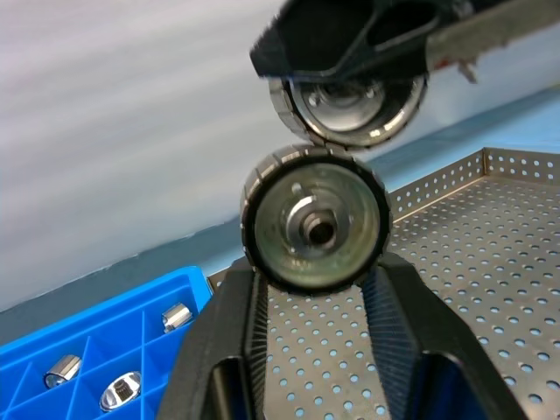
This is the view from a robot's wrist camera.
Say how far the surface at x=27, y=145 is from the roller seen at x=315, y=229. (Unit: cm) Roughly 52.6 cm
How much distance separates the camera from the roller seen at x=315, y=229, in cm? Roughly 8.6 cm
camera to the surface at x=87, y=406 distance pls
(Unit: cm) Roughly 24.5 cm
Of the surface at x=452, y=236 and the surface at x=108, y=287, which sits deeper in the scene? The surface at x=108, y=287
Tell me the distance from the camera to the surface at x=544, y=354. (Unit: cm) Roughly 22.0 cm
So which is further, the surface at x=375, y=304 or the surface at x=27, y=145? The surface at x=27, y=145
